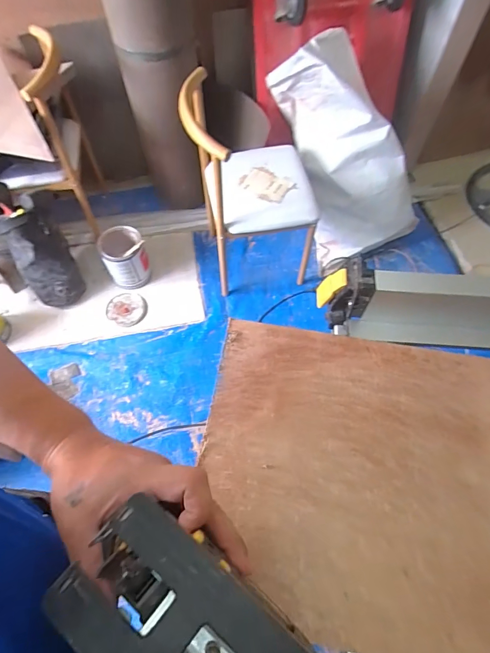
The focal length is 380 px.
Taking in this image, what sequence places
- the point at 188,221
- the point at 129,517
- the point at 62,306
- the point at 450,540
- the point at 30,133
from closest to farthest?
the point at 129,517, the point at 450,540, the point at 30,133, the point at 62,306, the point at 188,221

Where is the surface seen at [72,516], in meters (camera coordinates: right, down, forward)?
(-0.127, 0.140, 0.282)

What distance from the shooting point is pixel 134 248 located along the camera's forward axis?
1.428 m

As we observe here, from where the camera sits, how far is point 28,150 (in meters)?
1.085

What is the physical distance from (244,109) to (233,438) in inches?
56.82

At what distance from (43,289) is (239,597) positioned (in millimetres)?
1519

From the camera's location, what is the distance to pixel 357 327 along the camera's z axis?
0.555 m

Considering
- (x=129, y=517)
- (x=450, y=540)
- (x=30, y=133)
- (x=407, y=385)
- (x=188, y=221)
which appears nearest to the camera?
(x=129, y=517)

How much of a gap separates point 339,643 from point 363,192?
1.381 metres

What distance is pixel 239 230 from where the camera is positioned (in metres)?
1.243

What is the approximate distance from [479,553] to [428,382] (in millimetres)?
185

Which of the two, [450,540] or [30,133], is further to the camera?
[30,133]

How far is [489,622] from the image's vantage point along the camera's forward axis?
0.367 metres

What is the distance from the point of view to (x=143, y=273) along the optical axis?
158.3cm

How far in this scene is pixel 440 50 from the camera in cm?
135.7

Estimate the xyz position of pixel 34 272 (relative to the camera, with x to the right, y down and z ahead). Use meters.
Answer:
(-0.791, -0.201, 1.441)

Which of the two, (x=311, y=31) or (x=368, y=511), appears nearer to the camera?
(x=368, y=511)

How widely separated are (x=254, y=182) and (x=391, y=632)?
122.1 centimetres

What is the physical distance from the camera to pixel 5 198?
1.344 metres

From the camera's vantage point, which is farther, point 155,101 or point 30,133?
point 155,101

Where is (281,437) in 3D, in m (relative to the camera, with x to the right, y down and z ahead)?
(0.043, 0.131, 0.454)

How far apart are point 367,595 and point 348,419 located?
17.6cm

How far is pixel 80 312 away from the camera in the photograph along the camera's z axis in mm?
1600
